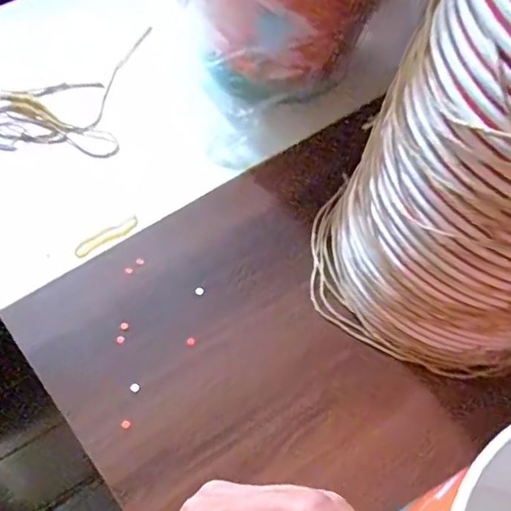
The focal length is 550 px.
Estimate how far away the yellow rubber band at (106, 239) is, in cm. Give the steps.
Edge pixels: (74, 253), (138, 220)
Real size ≈ 5.4 cm
Apparent size = √((138 − 74)² + (253 − 220)²) = 72 px
Distance = focal length × real size ÷ apparent size = 550 × 5.4 ÷ 72 = 41.2 cm
